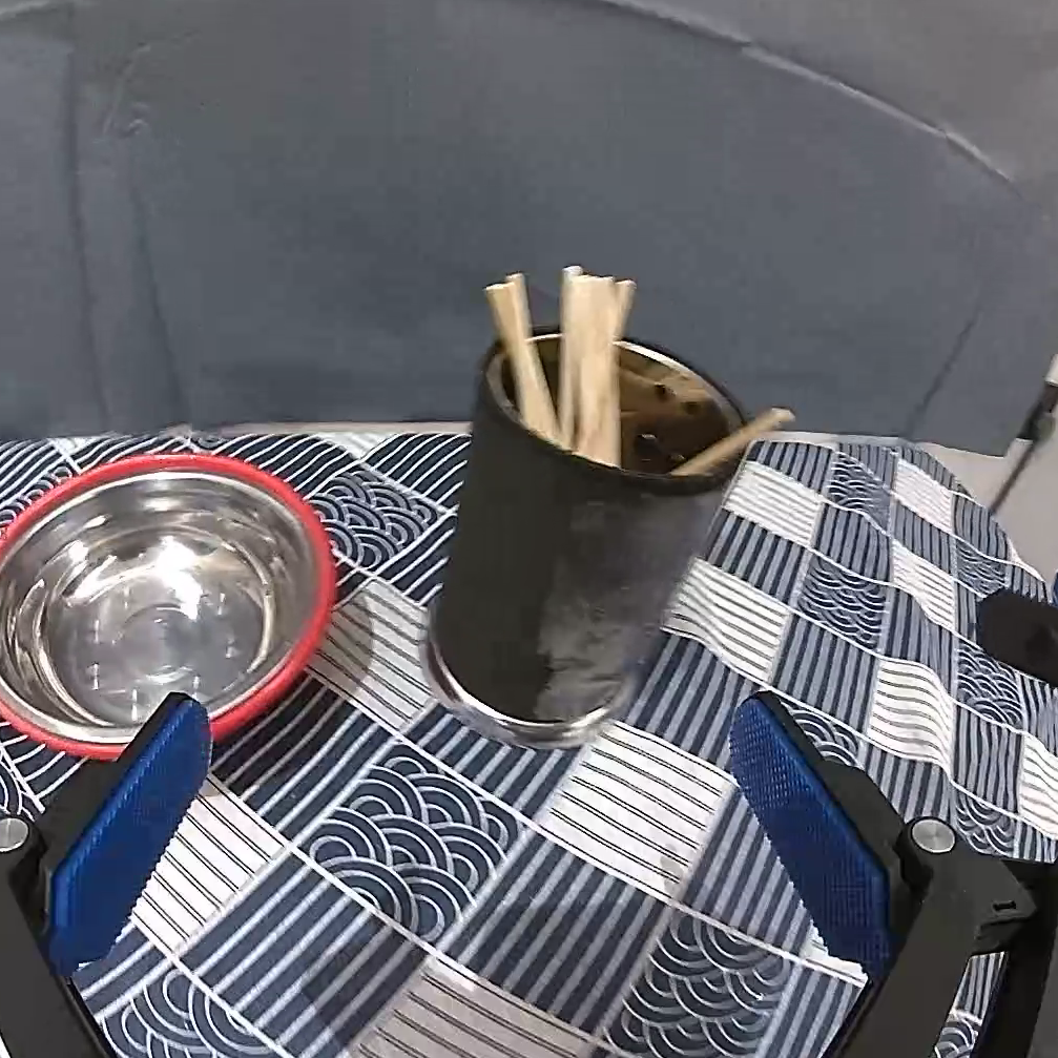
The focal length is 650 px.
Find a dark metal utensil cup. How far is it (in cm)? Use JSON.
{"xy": [572, 556], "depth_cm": 21.6}
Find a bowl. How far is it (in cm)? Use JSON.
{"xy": [157, 575], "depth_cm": 30.5}
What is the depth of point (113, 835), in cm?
7.2
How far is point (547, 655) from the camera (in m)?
0.251
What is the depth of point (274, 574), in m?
0.298
